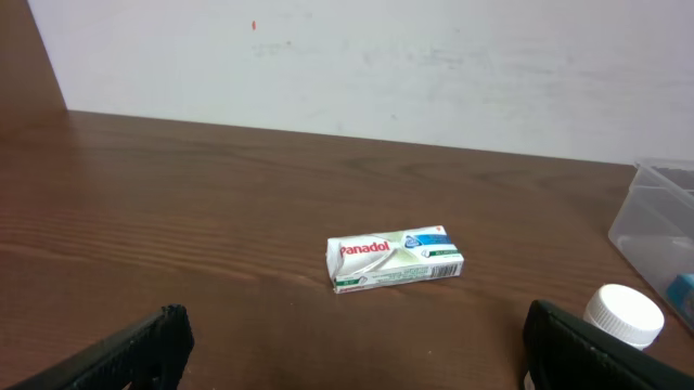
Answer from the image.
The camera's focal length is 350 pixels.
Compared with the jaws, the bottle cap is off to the right.
